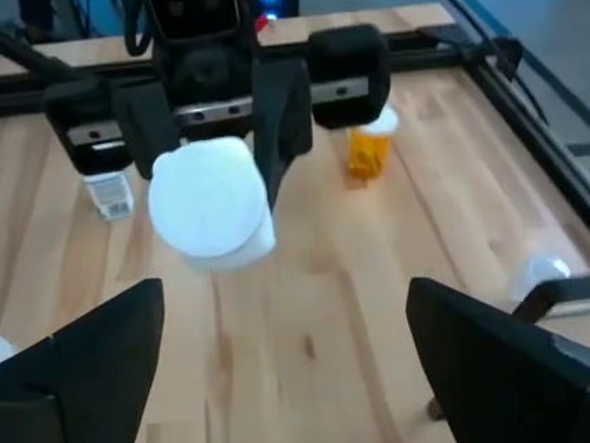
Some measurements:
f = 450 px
Input: The white bottle seen at (x=208, y=202): how wide? Report lengths in m. Leave out the unit.
Output: 0.038
Input: Which one's nearer, the white bottle seen at (x=208, y=202) or the label seen at (x=107, y=185)?
Output: white bottle
Input: How much distance lies between the tiny orange medicine bottle seen at (x=369, y=136) and the label seen at (x=107, y=185), point to point? Report lengths in m. Leave out the unit.
Output: 0.254
Input: How much distance separates the camera from the tiny orange medicine bottle seen at (x=369, y=136)? Report lengths in m. Leave out the unit.
Output: 0.438
